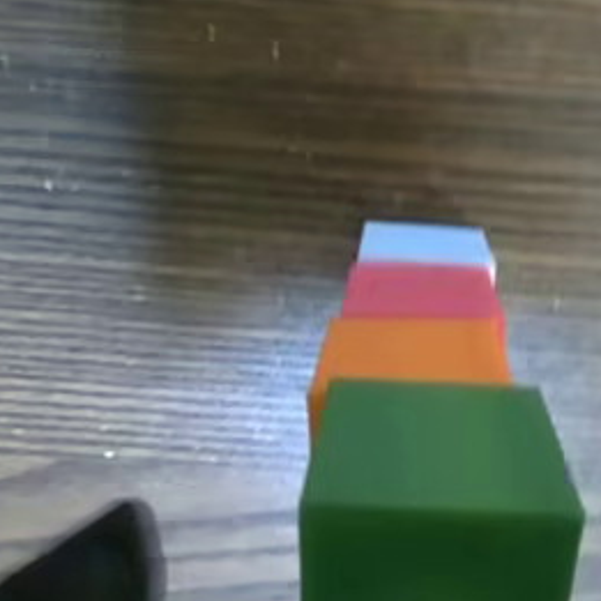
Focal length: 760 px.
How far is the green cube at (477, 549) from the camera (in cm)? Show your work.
Physical span ≈ 2.5 cm
Opposite edges: (299, 546), (575, 551)
Span in the image = sqrt((575 - 299)^2 + (551 - 546)^2) = 276 px
Depth = focal length * physical span / span in the image = 760 * 2.5 / 276 = 6.9 cm
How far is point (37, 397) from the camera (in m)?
0.18
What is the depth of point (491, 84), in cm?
15.5
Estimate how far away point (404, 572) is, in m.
0.07
